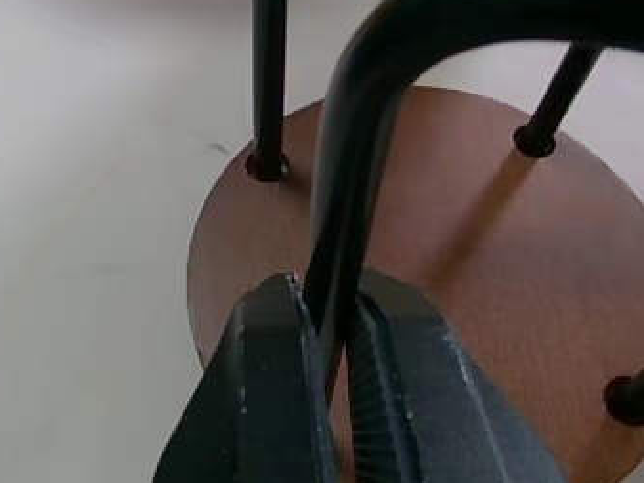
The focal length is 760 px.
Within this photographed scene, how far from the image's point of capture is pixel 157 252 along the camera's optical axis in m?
0.179

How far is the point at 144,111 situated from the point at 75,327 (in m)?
0.059

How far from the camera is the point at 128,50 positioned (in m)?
0.199

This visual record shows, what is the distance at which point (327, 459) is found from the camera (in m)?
0.064

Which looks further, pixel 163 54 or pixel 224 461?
pixel 163 54

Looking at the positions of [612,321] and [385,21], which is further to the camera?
[612,321]

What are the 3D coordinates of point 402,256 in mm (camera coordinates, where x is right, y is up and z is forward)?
(17, -3, 165)

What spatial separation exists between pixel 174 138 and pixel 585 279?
10.2cm

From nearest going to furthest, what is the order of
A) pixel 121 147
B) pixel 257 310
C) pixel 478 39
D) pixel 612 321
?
pixel 478 39, pixel 257 310, pixel 612 321, pixel 121 147

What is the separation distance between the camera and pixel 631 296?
16.4 cm

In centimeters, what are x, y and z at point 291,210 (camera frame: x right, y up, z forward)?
(-0.7, 0.7, 16.5)

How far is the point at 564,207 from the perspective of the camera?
173 mm

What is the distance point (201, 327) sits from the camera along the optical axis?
15.8cm

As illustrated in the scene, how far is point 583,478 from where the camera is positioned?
148 millimetres

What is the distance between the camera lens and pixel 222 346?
0.253ft

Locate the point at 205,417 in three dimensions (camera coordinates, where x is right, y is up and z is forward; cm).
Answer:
(-1.1, -1.6, 6.9)

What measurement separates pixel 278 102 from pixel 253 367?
8.5cm

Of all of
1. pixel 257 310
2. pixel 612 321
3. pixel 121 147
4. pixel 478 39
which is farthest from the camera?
pixel 121 147

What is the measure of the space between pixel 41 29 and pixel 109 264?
0.073 metres

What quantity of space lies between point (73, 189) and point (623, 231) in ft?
0.420

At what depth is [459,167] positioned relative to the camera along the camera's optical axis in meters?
0.175

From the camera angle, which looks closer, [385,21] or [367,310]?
[385,21]

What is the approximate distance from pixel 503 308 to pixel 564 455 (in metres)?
0.031
